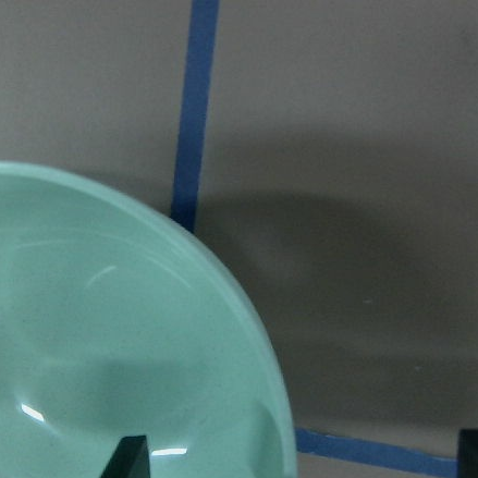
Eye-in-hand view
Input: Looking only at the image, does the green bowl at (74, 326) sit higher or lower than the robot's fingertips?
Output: Higher.
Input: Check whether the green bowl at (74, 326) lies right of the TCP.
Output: No.
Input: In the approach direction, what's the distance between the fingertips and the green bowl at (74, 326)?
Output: Approx. 1.1 inches.
